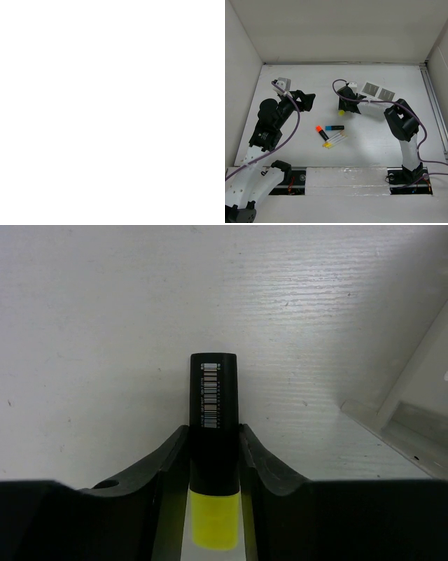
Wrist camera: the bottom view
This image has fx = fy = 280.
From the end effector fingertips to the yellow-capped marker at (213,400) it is 0.9 inches.
